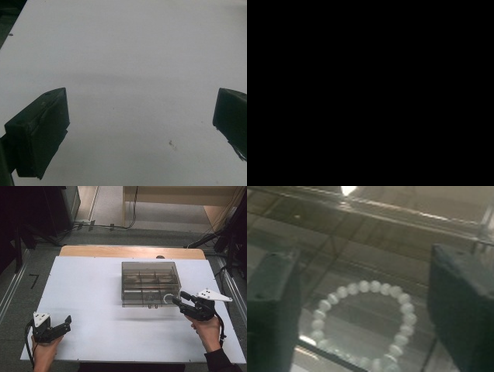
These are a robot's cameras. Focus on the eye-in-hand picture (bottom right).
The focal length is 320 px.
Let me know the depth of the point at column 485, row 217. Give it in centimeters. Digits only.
15.0
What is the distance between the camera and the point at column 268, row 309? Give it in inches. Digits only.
3.0
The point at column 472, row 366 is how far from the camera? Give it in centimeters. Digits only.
8.6
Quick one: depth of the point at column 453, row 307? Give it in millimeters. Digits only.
93
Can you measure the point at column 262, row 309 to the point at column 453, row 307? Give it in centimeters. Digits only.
5.3
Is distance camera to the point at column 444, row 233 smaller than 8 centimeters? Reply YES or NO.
NO
